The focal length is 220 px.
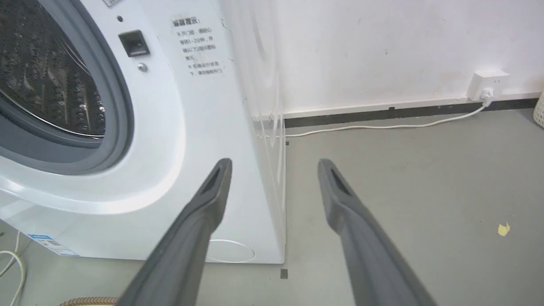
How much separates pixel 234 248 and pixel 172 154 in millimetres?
243

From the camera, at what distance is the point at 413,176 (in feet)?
2.020

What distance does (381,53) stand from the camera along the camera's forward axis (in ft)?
2.192

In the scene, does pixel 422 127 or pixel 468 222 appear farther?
pixel 422 127

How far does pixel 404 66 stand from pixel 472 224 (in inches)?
19.14

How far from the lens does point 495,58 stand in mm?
659

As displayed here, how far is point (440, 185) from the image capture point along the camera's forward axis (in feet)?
1.913

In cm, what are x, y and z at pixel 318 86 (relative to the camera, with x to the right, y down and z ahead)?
(16.2, -23.4, 75.8)

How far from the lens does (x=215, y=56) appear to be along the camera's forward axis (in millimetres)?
181

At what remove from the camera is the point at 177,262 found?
0.061m

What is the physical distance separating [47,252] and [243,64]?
83.5cm

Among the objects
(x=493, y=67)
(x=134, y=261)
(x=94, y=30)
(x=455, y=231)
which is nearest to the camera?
(x=94, y=30)

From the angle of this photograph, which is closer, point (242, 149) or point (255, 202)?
point (242, 149)

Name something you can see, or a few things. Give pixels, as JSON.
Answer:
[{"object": "steel drum", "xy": [39, 74]}]

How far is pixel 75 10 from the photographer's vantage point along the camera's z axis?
0.180 metres

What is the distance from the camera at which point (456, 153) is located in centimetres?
64.8

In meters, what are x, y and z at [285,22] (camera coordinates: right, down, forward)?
(0.038, -0.387, 0.636)

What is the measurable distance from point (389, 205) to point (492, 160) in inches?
13.96
